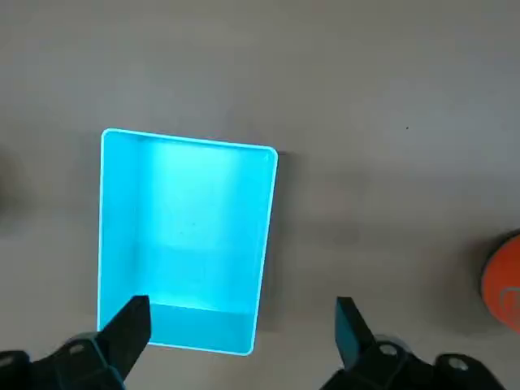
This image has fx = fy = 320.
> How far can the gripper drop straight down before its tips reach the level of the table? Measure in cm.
38.7 centimetres
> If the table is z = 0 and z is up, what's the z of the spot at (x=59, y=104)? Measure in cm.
0.0 centimetres
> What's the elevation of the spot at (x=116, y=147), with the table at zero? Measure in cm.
7.3 centimetres
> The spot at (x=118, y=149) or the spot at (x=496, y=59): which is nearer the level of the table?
the spot at (x=496, y=59)
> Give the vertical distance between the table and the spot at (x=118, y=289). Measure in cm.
5.6 centimetres
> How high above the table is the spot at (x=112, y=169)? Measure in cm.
8.1 centimetres
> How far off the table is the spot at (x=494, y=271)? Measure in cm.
3.1 centimetres
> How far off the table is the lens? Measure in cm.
53.1 centimetres
